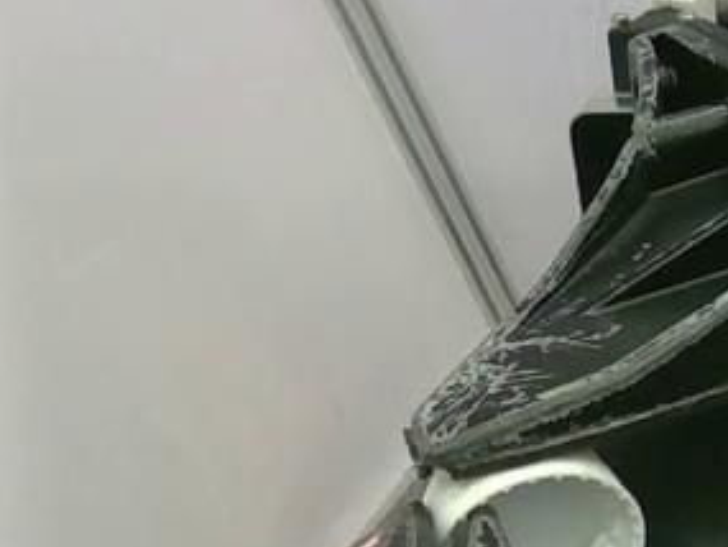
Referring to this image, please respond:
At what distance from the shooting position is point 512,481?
13.8 centimetres

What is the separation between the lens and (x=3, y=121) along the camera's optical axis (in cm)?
68.0

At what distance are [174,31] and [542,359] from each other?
0.673 m

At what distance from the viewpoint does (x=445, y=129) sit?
35.82 inches

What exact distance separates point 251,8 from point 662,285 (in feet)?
2.321

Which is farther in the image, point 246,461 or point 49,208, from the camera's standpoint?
point 246,461

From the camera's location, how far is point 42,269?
687 millimetres

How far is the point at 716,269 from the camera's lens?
0.155 m

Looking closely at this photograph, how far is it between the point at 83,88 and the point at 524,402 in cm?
63.4

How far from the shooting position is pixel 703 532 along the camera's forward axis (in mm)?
156

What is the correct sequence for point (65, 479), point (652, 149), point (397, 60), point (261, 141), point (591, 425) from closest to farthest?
point (591, 425) → point (652, 149) → point (65, 479) → point (261, 141) → point (397, 60)

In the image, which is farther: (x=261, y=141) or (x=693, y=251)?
(x=261, y=141)

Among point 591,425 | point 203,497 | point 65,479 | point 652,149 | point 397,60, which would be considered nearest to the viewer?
point 591,425

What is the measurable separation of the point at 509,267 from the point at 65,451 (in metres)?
0.454

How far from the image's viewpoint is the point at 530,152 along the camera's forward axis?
34.02 inches

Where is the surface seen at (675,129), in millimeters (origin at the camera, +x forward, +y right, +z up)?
(183, 57, 26)

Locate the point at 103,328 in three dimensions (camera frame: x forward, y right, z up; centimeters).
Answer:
(71.2, -17.9, -4.0)

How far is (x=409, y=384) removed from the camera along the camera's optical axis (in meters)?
0.908

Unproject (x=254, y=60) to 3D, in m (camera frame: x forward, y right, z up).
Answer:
(0.818, -0.083, 0.163)

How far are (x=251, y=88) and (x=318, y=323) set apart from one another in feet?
0.630

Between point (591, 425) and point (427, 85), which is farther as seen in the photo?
point (427, 85)

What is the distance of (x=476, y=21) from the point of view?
82.5 centimetres

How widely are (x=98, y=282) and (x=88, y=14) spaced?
7.15 inches
